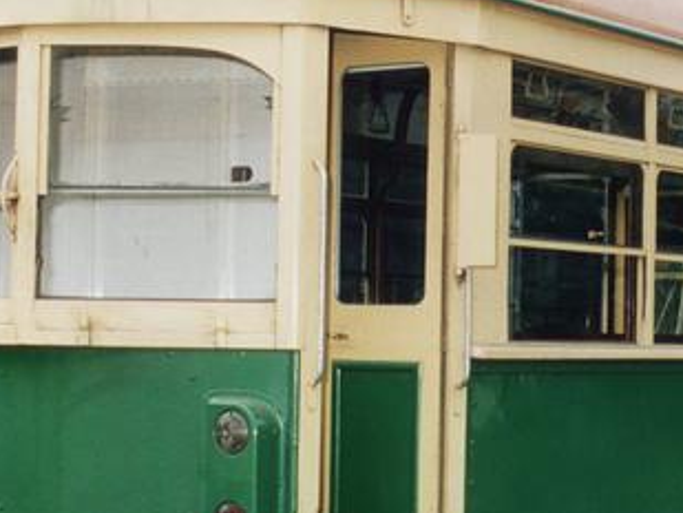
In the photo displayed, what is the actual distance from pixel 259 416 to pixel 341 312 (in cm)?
53

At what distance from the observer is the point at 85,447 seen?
566 centimetres

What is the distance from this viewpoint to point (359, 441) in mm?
5730

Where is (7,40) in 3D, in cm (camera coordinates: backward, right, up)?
(-581, -96, 62)

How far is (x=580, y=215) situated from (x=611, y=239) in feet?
0.61

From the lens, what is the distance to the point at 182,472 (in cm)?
553

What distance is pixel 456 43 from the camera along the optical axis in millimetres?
5675

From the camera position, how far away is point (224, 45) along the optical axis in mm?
5598

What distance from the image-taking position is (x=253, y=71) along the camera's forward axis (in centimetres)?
560

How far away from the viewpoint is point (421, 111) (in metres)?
5.76

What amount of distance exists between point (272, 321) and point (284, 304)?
6 centimetres

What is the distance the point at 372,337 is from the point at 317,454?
1.43 ft

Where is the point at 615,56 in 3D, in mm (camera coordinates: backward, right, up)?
(-6207, 861, 630)

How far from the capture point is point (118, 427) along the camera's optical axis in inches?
221

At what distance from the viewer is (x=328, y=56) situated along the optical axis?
5581mm

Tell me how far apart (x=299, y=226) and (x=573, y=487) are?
1.27 metres

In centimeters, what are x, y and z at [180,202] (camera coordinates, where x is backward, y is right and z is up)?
(-566, -45, 15)

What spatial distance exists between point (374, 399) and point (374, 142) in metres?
0.74
